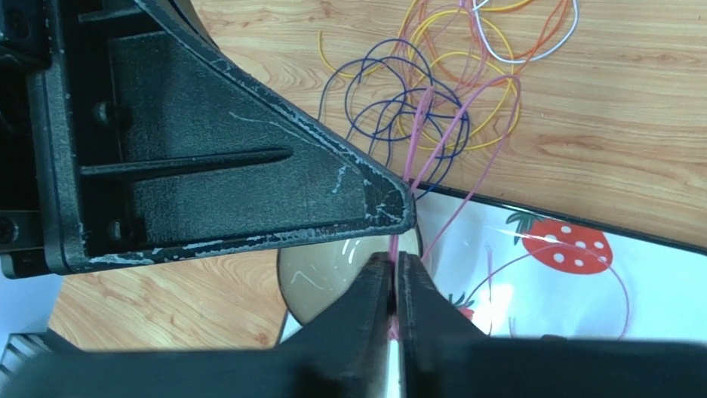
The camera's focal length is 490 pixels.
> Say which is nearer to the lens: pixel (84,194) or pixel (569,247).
pixel (84,194)
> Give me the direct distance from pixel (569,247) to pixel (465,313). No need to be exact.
Looks like 10 cm.
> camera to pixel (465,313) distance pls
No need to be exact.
That's 39 cm.
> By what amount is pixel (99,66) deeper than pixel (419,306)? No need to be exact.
3 cm, approximately.
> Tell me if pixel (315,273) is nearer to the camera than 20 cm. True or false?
false
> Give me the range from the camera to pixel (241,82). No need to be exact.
Close to 13 cm.
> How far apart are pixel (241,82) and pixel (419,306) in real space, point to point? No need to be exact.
Estimated: 7 cm.
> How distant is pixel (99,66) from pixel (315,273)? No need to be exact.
Roughly 31 cm.
